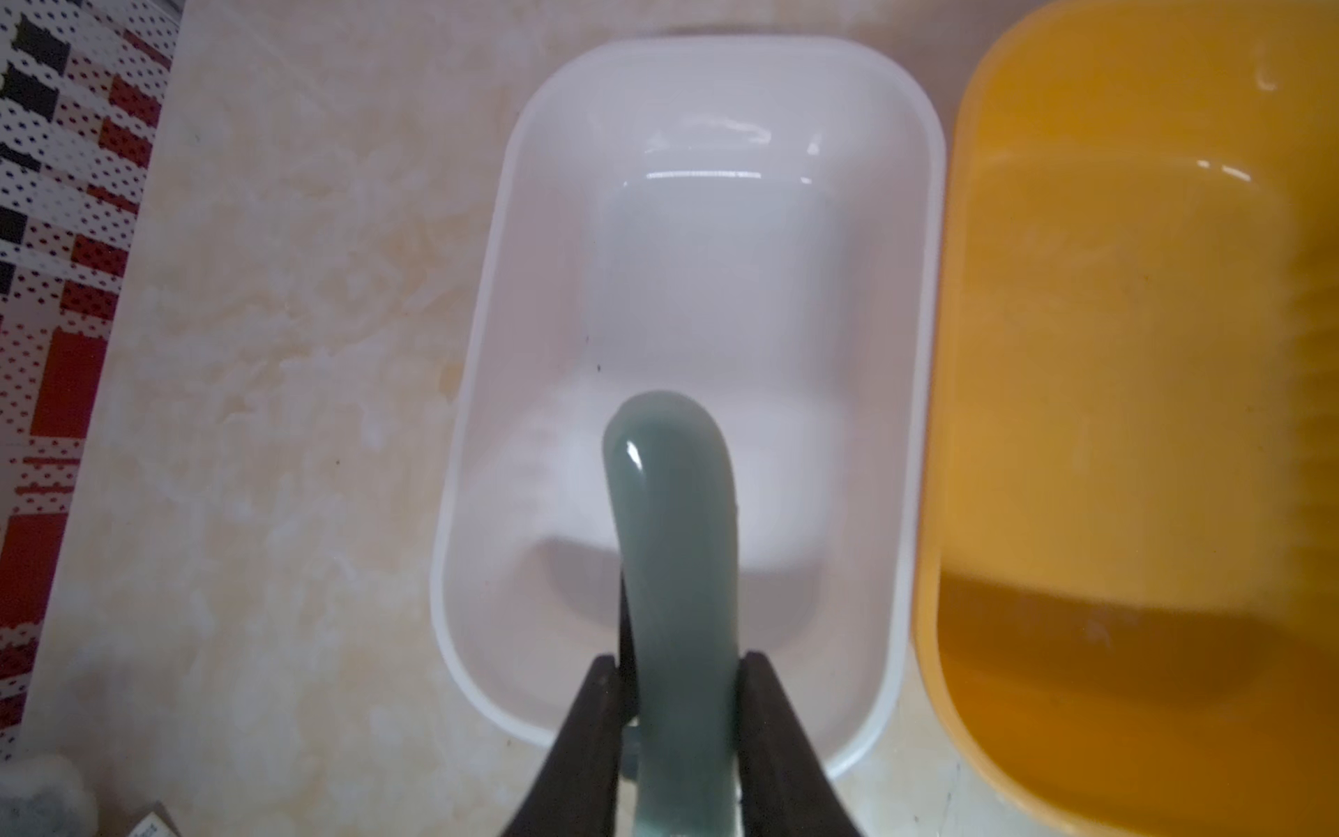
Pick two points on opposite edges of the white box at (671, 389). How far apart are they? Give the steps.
Actual span ≈ 15.9 cm
Edge pixels: (464, 367), (925, 418)
Apparent span = √((925 - 464)² + (418 - 367)²) = 464 px
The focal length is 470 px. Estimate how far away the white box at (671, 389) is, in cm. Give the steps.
Distance from the camera = focal length × actual span / apparent span = 470 × 15.9 / 464 = 16.1 cm
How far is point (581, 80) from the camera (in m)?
0.188
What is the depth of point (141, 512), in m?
0.273
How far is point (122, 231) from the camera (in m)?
0.299
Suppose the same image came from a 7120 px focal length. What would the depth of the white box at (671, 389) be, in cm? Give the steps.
Distance from the camera = focal length × actual span / apparent span = 7120 × 15.9 / 464 = 244.0 cm
